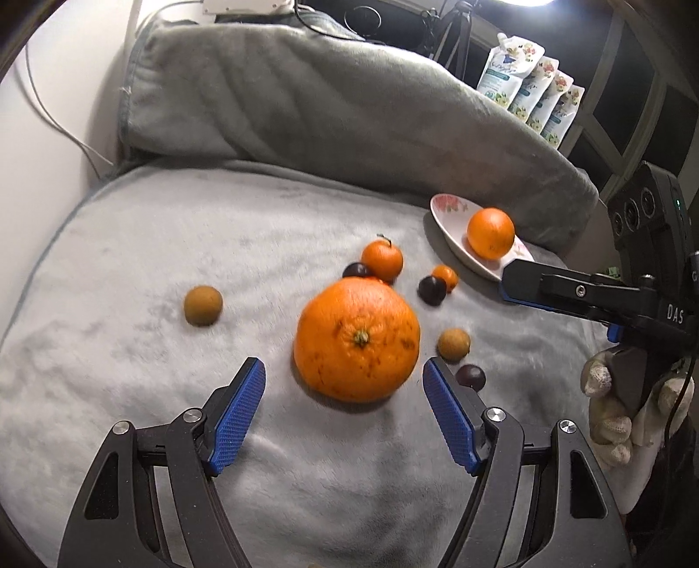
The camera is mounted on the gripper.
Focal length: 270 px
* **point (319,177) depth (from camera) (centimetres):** 33
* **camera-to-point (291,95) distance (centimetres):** 23
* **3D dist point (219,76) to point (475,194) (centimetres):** 39
